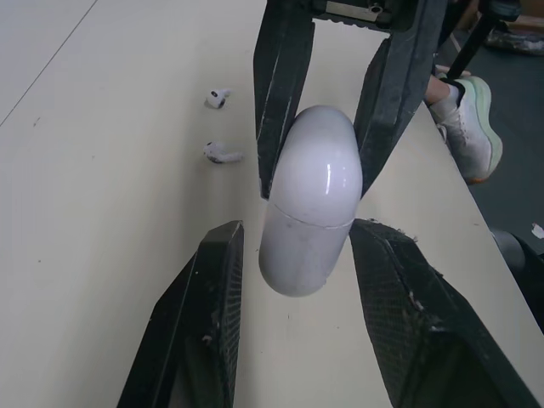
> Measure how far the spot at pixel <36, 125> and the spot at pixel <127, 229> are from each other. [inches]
5 in
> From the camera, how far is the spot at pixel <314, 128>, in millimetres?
77 mm
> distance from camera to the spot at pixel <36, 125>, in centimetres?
26 cm
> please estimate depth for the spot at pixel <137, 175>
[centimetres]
24 cm
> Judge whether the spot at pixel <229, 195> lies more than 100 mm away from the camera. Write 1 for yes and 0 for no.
1
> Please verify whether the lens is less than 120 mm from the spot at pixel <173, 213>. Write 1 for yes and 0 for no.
0
